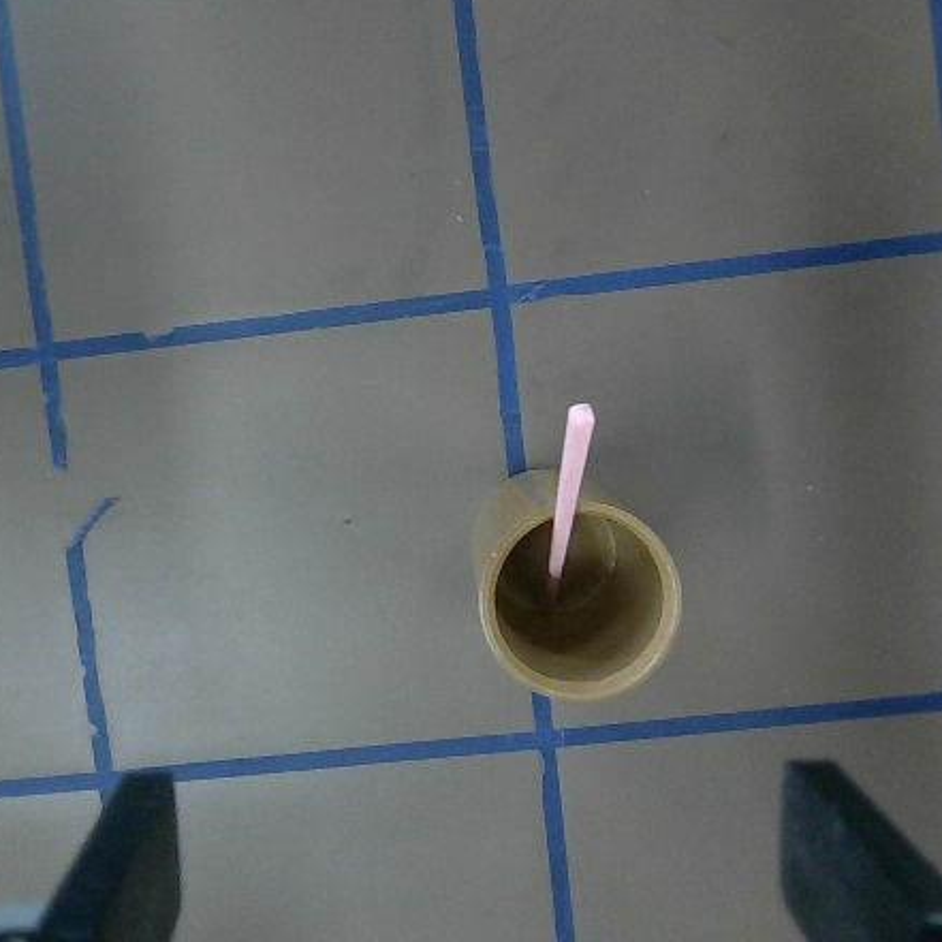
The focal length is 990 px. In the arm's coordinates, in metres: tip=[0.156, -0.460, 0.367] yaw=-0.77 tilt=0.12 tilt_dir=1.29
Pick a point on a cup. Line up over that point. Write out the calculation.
Cup: pixel (588, 644)
Where the gripper would land: (464, 532)
Error right in the picture ≈ 0.056 m
Error up in the picture ≈ -0.045 m
Picture right, in the arm's axes = (cos(yaw), sin(yaw)) = (cos(-0.77), sin(-0.77)) = (0.718, -0.696)
Picture up, in the arm's axes = (-sin(yaw), cos(yaw)) = (0.696, 0.718)
Move = error right * picture right + error up * picture up = 0.056 * (0.718, -0.696) + (-0.045) * (0.696, 0.718) = (0.009, -0.071) m
New position = tip + move = (0.156, -0.460) + (0.009, -0.071) = (0.165, -0.531) m
Distance to move = sqrt(0.009^2 + (-0.071)^2) = 0.072 m
Already lined up (within 0.02 m)? 0.072 >= 0.02, so no
